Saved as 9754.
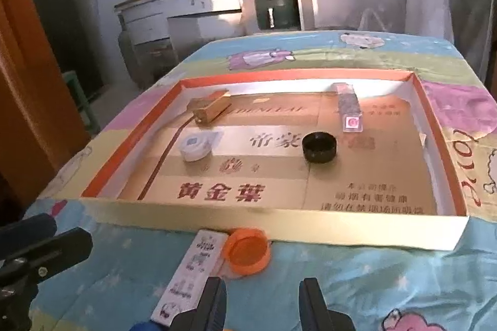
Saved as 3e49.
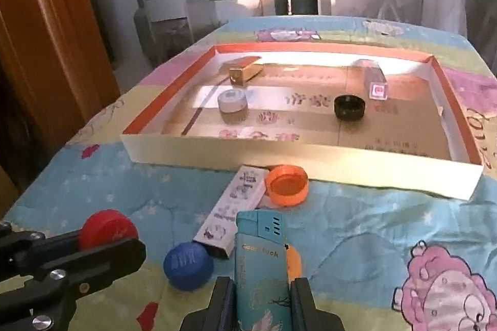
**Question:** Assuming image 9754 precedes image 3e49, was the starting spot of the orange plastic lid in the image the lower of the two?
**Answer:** yes

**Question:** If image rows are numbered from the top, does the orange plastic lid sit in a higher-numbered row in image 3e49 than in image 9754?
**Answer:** no

